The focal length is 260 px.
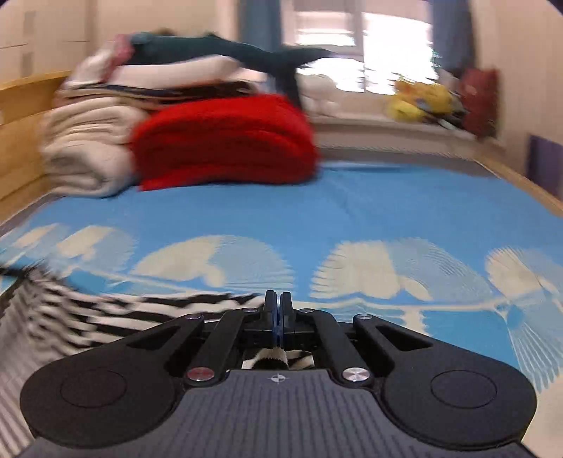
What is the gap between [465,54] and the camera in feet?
3.558

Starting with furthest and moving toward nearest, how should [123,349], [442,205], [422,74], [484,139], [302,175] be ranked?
1. [422,74]
2. [484,139]
3. [302,175]
4. [442,205]
5. [123,349]

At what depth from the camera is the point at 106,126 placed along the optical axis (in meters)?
0.739

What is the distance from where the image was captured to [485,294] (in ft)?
0.972

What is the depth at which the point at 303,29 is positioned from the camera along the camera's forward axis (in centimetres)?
152.5

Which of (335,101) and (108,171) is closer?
(108,171)

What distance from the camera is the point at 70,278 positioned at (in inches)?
15.10

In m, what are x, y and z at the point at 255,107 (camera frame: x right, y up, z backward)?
(-0.068, 0.356, -0.666)

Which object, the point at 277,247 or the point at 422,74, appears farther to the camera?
the point at 422,74

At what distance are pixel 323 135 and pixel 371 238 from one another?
81.0 centimetres

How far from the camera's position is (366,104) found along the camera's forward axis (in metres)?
1.640

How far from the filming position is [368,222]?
1.678ft

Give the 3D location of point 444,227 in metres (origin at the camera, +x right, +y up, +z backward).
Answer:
(0.344, 0.019, -0.473)

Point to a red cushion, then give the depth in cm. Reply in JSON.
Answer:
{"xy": [480, 102], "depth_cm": 86.1}

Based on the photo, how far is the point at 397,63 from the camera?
1.518 metres

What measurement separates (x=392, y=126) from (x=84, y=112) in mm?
1292

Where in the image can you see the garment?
(106,310)

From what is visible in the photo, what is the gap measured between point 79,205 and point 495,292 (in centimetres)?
113.9

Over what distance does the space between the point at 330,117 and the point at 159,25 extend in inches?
40.91
